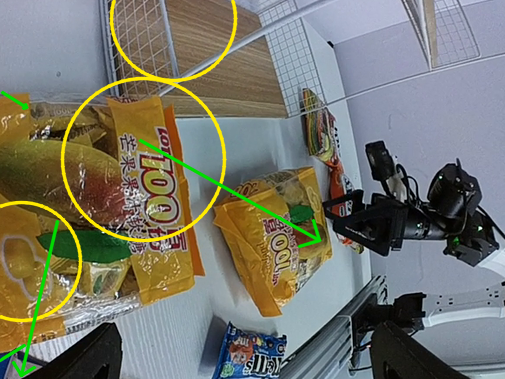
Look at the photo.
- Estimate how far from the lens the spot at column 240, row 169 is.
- Approx. 0.359 metres.
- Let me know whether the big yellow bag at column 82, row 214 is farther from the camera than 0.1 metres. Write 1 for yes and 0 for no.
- 1
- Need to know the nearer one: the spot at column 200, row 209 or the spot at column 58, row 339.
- The spot at column 58, row 339.
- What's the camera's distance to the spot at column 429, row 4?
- Approx. 0.146 metres.
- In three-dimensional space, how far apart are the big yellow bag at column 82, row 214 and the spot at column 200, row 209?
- Approx. 0.162 metres.
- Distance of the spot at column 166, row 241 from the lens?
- Approx. 0.175 metres.
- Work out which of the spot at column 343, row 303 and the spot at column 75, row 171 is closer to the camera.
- The spot at column 75, row 171.
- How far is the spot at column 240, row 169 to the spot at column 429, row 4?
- Approx. 0.270 metres.
